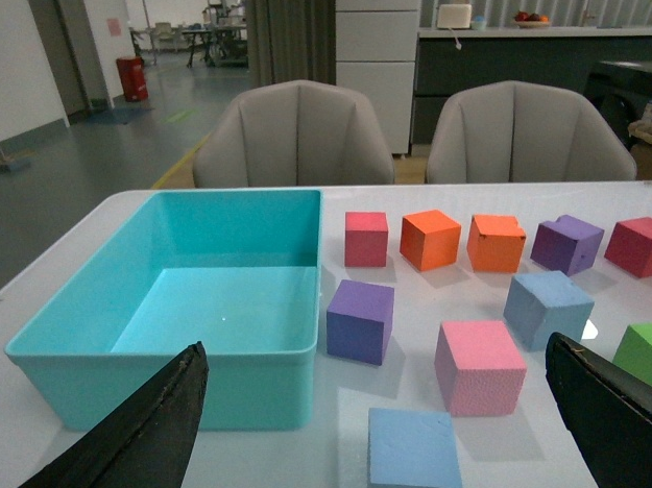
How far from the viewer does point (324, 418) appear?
14.81 inches

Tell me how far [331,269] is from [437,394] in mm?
247

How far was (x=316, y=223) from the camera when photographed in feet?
1.962

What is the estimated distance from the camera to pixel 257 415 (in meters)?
0.349

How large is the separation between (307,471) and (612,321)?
39.5cm

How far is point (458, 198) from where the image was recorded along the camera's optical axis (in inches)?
31.95

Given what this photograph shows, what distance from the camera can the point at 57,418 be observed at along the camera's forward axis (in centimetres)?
38.1

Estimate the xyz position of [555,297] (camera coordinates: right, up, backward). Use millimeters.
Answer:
(236, -55, -424)

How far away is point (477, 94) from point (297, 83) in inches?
17.83

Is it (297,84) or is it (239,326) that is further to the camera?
(297,84)

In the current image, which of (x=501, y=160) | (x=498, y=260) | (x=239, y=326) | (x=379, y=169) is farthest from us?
(x=501, y=160)

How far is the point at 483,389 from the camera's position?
0.353m

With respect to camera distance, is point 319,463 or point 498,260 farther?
point 498,260

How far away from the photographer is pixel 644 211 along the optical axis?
0.748 meters

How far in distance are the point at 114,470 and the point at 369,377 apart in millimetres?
376

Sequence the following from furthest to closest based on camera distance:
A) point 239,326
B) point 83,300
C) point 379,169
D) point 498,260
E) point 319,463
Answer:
point 379,169, point 498,260, point 239,326, point 83,300, point 319,463

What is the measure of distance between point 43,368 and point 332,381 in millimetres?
248

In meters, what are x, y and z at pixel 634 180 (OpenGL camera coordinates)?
(0.700, 0.143, -0.935)

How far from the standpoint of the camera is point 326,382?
1.359 ft

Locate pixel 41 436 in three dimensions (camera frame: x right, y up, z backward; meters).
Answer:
(-0.253, -0.171, -0.365)

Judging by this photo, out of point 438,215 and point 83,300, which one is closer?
point 83,300

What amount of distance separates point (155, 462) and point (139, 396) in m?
0.012

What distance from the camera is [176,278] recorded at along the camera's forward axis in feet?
1.898
